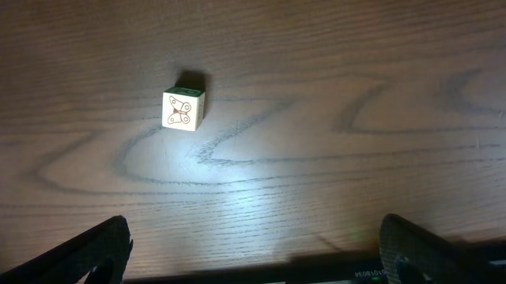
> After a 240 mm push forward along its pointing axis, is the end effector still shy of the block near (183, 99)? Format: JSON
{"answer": false}
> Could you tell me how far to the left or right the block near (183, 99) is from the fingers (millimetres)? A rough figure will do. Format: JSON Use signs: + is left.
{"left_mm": 56}
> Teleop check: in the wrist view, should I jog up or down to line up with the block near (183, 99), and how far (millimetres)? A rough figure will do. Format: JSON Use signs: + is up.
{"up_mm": 15}
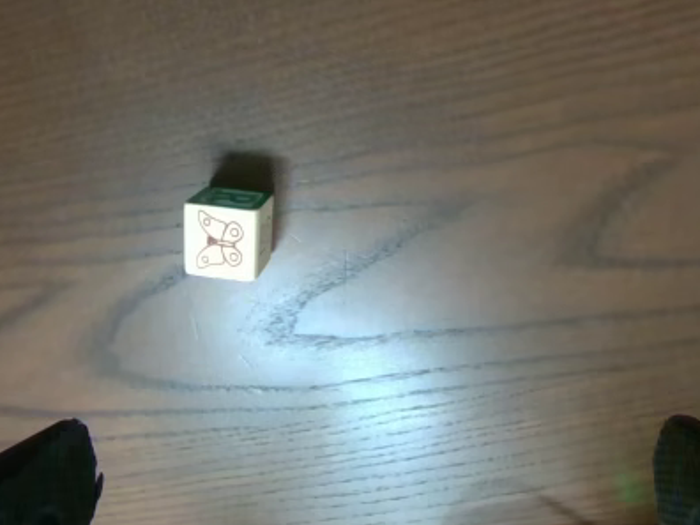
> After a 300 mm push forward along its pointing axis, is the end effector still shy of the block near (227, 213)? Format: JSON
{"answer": false}
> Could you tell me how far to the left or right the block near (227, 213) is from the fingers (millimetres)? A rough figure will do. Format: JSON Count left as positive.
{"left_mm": 55}
